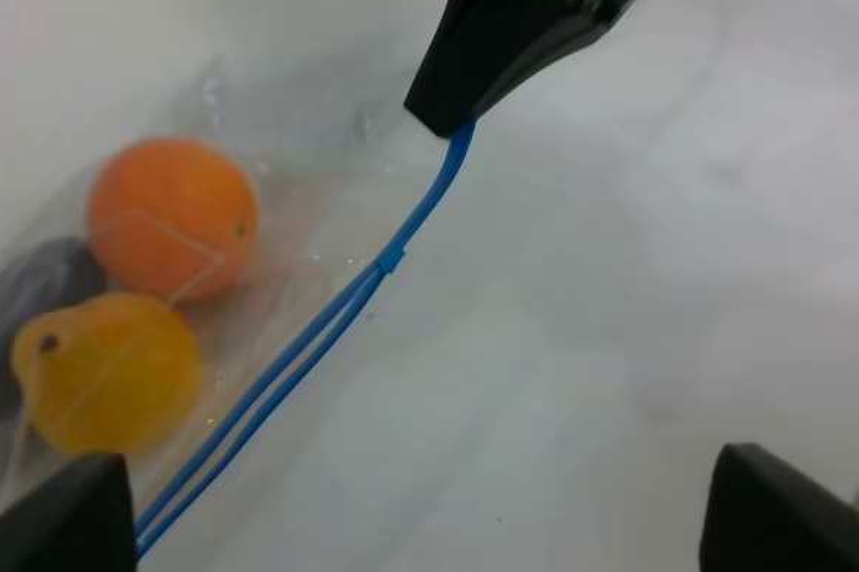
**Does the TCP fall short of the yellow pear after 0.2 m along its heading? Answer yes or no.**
yes

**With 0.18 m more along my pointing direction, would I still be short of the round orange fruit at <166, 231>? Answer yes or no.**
yes

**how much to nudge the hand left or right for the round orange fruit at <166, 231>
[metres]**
left by 0.116 m

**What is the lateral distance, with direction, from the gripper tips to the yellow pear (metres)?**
left by 0.131 m

